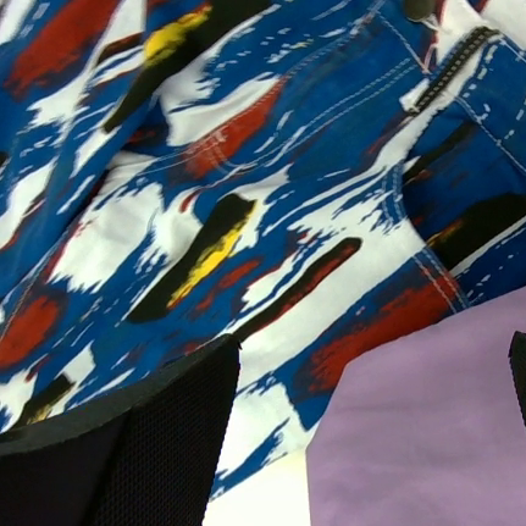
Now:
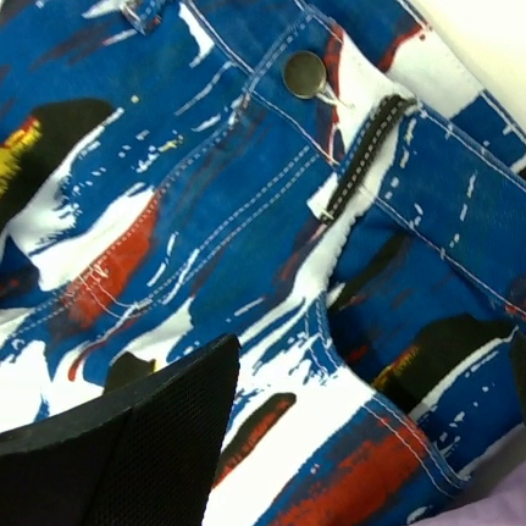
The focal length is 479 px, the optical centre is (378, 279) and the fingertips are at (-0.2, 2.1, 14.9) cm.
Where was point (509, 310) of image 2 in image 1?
out of view
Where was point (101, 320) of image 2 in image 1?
[212, 174]
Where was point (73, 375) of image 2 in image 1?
[185, 207]
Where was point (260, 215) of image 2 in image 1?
[360, 105]
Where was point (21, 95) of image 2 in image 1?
out of view
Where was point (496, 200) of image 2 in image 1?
out of view
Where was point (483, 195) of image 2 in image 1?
out of view
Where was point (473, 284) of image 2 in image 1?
[517, 169]
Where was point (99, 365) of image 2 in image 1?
[208, 201]
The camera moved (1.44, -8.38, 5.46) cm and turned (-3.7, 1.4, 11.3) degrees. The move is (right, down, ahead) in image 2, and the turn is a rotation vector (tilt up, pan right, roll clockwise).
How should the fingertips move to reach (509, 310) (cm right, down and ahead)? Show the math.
Same point in image 1: out of view, so can't triangulate
Depth ≈ 17.5 cm
Right of the camera = (x - centre x) * depth / focal length = (509 - 378) * 17.5 / 479 = 4.8 cm
Down from the camera = (y - centre y) * depth / focal length = (310 - 279) * 17.5 / 479 = 1.1 cm
From the fingertips = (right, down, depth) - fingertips = (4.8, 1.1, 17.5) - (-0.2, 2.1, 14.9) = (5.0, -1.0, 2.6) cm
If I closed now, would that point be between the fingertips? no
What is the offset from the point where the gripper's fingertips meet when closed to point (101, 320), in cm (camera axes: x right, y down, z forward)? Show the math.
Same point in image 1: (212, 174)
Lens distortion: small
Corrected for the turn = (212, 174) rotated by (3.7, -1.4, -11.3) degrees = (175, 177)
Disparity in y = 177 - 320 = -143 px
Pixels from centre = 177 - 279 = -102 px
Depth = (focal length * move down - pixels from centre * move ahead) / disparity = (479 * (-8.38) - (-102) * 5.46) / (-143) = (-4014.02 - (-556.92)) / (-143) = -3457.1 / (-143) = 24.2 cm
Right of the camera ≈ -14.2 cm
Down from the camera ≈ 2.1 cm
From the fingertips = (right, down, depth) - fingertips = (-14.2, 2.1, 24.2) - (-0.2, 2.1, 14.9) = (-14.0, 0.0, 9.3) cm
If I closed now, would that point be between the fingertips? no
